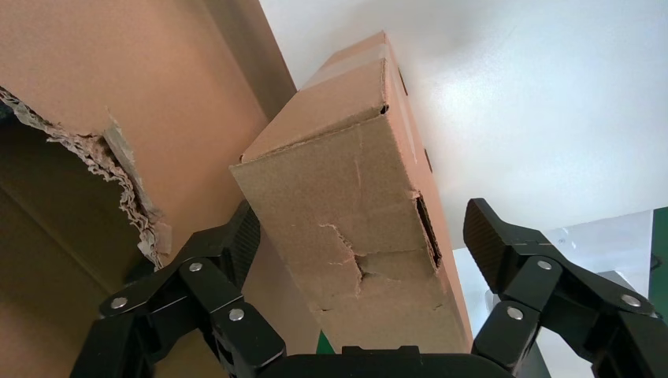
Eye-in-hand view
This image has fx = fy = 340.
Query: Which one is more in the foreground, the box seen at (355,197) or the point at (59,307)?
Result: The box seen at (355,197)
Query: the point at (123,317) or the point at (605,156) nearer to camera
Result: The point at (123,317)
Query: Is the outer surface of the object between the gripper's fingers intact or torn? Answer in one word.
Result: Torn
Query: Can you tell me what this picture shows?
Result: A black two-fingered gripper is positioned around a worn brown cardboard box, with a larger piece of torn cardboard on the left and a white surface on the right.
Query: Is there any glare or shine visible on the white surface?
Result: Yes, there is a soft bright sheen on the white surface at the upper right.
